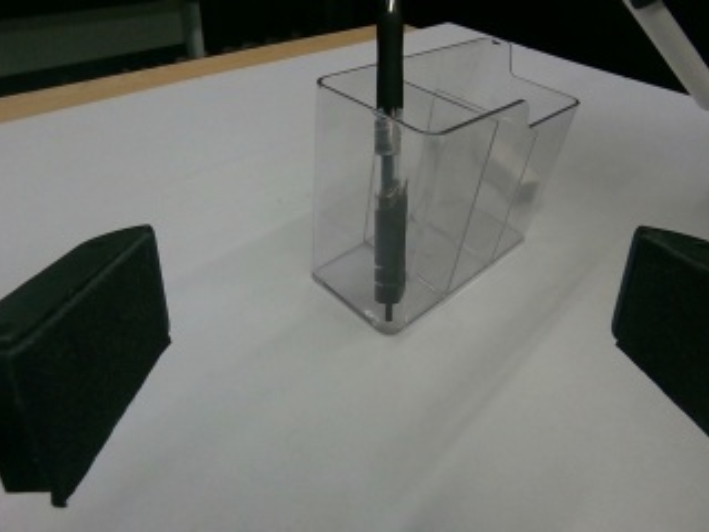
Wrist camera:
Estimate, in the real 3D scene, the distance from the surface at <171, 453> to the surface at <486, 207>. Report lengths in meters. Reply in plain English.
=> They're about 0.165 m apart.
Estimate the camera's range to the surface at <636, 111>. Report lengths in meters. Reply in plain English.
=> About 0.473 m from the camera.
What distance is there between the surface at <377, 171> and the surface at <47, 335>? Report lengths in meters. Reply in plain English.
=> Just about 0.137 m.
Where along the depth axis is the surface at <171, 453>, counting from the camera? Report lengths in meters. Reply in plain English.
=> It's roughly 0.173 m from the lens.
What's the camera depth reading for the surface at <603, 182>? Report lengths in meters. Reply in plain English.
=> I'd estimate 0.356 m.
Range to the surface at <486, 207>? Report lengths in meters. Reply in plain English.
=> I'd say 0.220 m.
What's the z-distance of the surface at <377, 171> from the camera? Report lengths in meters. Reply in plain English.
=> Maybe 0.181 m.
